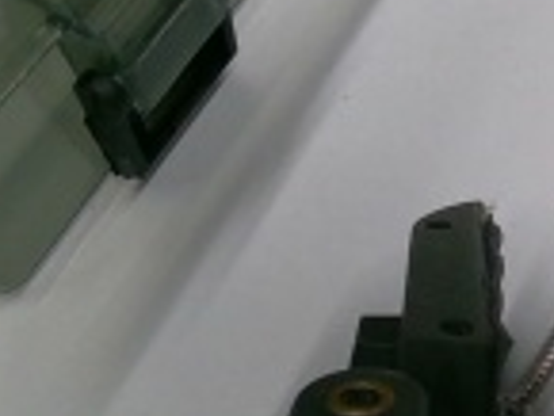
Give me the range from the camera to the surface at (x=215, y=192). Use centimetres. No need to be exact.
The surface at (x=215, y=192) sits about 13 cm away.

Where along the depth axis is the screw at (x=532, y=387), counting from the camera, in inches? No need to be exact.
The depth is 4 in.

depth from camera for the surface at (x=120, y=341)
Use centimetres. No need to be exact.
It's roughly 12 cm from the lens.

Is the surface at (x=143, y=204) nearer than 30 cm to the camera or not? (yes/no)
Yes

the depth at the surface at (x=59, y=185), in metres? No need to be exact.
The depth is 0.13 m.

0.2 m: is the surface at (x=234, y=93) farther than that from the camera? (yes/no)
No

